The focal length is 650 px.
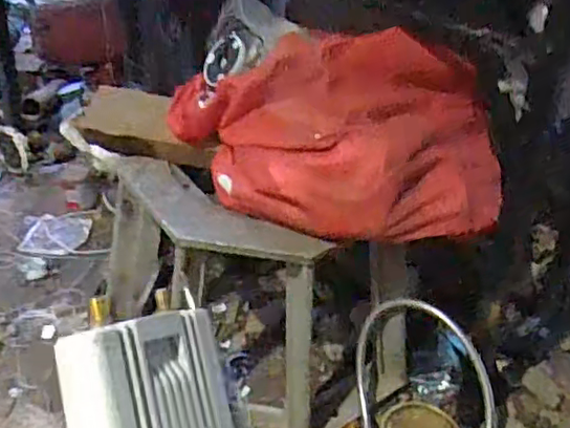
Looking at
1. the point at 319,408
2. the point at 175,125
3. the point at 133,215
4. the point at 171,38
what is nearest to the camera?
the point at 175,125

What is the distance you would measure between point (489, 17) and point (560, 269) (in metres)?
0.500

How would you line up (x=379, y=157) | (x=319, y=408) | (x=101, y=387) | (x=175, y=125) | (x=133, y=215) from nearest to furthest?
(x=101, y=387)
(x=379, y=157)
(x=175, y=125)
(x=133, y=215)
(x=319, y=408)

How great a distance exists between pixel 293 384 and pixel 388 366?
17.9cm

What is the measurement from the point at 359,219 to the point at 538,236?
0.529 meters

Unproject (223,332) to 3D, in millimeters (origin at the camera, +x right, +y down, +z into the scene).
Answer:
(-105, 202, 1129)

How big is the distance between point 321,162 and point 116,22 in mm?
850

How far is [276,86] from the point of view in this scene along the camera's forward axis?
2.623 ft

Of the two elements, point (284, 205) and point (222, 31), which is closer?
point (284, 205)

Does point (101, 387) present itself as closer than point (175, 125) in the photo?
Yes

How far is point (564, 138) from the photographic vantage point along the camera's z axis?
853mm

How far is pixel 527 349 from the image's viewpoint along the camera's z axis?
3.491 feet

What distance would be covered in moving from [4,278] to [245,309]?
17.43 inches

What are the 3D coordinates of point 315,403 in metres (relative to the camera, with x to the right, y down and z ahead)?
(0.051, 0.309, 1.067)

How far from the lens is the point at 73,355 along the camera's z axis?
0.283m

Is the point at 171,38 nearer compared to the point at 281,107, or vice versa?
the point at 281,107

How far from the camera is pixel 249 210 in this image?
0.799 metres

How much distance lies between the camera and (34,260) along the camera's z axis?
125.1 centimetres

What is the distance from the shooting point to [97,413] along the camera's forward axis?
276 millimetres

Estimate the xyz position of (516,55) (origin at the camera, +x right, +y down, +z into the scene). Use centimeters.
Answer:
(30.2, -20.8, 84.1)

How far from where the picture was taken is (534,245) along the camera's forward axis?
113.4 cm

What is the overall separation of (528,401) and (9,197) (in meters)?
1.070

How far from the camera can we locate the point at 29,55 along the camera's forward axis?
1.448 m
